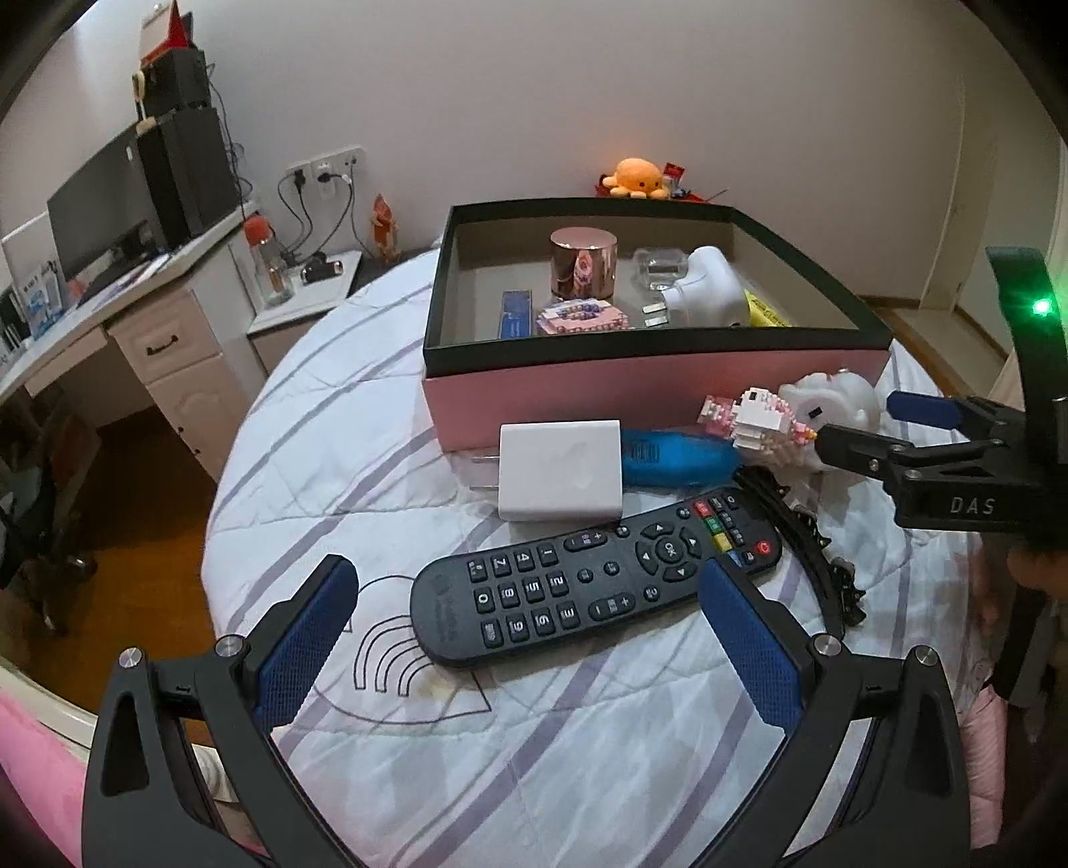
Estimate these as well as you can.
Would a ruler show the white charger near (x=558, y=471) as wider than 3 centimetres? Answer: Yes.
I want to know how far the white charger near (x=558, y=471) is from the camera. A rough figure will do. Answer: 16 centimetres.
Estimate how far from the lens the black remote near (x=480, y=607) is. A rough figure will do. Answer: 13 centimetres.
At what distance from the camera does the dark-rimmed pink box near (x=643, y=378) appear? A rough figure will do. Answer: 18 centimetres.
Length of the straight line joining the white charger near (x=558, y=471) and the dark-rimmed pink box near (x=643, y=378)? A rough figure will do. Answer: 6 centimetres.
